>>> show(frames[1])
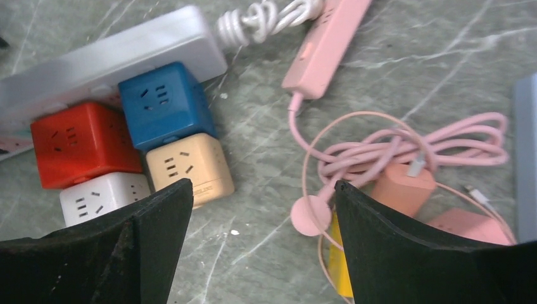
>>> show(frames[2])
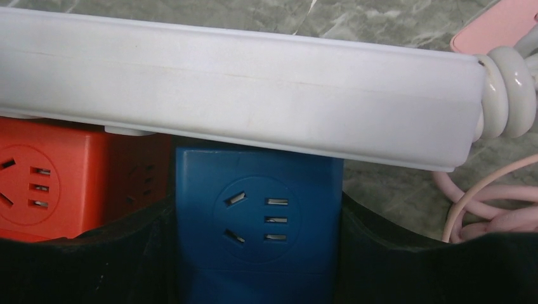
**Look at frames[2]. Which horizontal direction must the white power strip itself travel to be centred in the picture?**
left

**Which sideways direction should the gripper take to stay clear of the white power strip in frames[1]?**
right

